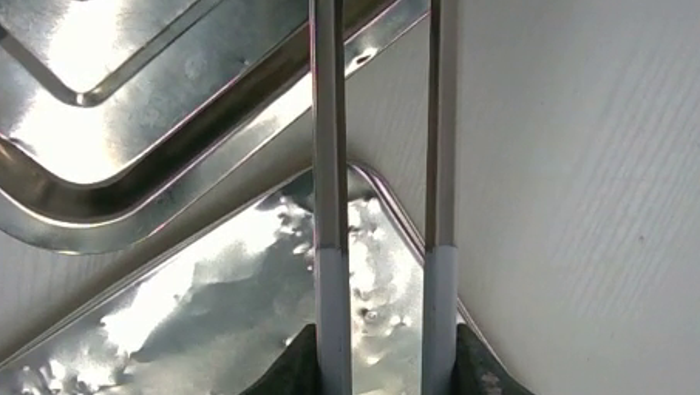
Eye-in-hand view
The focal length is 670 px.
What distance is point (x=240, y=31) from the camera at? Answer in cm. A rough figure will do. 21 cm
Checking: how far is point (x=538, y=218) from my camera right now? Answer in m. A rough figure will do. 0.26 m
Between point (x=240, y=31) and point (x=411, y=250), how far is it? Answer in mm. 100 mm
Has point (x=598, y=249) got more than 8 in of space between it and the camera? yes
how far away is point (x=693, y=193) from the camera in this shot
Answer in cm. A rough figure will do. 27 cm
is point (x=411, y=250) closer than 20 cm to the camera no
